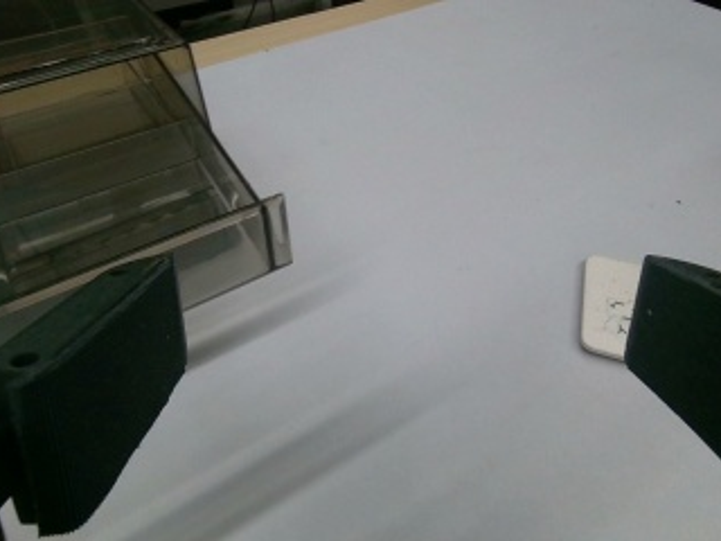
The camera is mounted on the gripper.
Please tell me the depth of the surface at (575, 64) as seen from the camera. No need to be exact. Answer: The camera is 38 centimeters from the surface at (575, 64).
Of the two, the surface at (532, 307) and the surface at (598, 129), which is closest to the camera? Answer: The closer one is the surface at (532, 307).
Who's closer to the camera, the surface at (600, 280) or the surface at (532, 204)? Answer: The surface at (600, 280), by the look of it.
